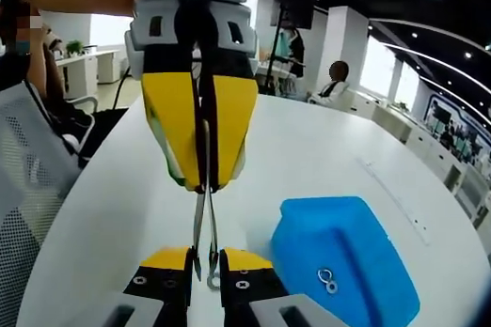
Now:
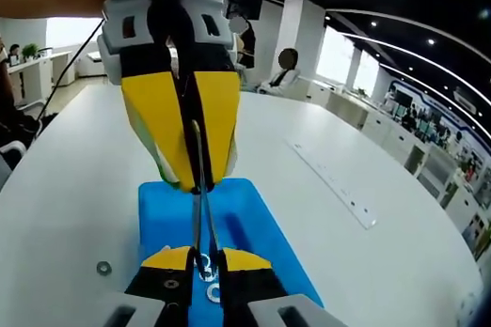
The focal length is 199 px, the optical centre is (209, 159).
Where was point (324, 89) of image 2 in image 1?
[369, 102]
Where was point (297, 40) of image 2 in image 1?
[342, 51]
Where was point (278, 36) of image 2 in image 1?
[324, 45]
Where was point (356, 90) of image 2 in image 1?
[397, 104]
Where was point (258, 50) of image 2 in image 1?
[306, 59]
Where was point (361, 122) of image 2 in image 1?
[404, 138]
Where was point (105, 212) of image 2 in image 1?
[224, 229]
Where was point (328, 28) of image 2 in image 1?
[371, 38]
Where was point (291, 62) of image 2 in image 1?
[342, 74]
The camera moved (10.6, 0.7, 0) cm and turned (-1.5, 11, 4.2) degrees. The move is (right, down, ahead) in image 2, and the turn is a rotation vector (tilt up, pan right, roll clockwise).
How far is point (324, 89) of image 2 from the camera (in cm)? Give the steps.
Match in image 1: (369, 102)
Lens distortion: too large to triangulate
Estimated depth ~ 265.1 cm
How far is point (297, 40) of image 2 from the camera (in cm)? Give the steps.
Match in image 1: (342, 51)
Lens distortion: too large to triangulate
Estimated depth ~ 326.5 cm
